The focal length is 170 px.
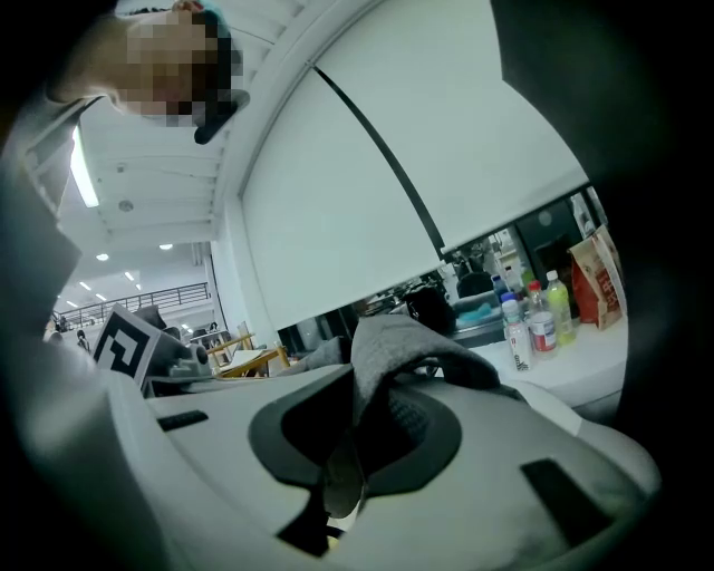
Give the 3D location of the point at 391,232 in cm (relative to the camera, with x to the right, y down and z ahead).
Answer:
(12.4, -19.4, 62.6)

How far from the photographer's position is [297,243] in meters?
1.044

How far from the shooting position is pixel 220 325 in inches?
191.65

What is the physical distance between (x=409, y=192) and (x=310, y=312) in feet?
2.928

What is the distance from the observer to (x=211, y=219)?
216.9cm

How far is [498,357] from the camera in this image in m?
0.425

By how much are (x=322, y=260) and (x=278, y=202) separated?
0.683 meters

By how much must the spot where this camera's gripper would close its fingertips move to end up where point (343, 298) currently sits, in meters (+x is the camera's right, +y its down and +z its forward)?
(-0.073, 0.025, 0.747)

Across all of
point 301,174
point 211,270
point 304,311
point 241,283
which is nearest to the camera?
point 301,174

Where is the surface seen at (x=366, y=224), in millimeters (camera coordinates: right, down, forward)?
(33, -246, 688)

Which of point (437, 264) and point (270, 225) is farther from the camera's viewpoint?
point (270, 225)

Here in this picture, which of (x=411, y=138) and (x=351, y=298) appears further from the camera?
(x=351, y=298)

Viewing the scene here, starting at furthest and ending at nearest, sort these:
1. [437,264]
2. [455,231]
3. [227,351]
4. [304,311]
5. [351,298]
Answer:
[227,351], [304,311], [351,298], [437,264], [455,231]

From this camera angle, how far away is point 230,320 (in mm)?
2474

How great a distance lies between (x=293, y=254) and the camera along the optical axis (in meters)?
1.093

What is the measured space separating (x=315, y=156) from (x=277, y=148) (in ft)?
2.017

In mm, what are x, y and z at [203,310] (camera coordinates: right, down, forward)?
(-5693, 1015, 4867)

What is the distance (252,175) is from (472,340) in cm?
228.9

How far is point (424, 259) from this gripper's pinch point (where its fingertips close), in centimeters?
53.3

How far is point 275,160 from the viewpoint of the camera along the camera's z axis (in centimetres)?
111.1

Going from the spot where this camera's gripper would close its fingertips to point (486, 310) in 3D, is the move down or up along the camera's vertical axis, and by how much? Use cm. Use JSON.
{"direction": "down", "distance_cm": 10.4}

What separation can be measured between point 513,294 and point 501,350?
218 mm

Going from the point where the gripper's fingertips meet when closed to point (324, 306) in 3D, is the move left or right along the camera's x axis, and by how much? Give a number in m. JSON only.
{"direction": "left", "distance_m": 0.196}

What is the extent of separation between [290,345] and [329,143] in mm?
1793

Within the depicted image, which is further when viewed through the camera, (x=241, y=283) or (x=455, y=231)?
(x=241, y=283)

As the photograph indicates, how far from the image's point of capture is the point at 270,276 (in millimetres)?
1412

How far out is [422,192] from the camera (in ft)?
1.724
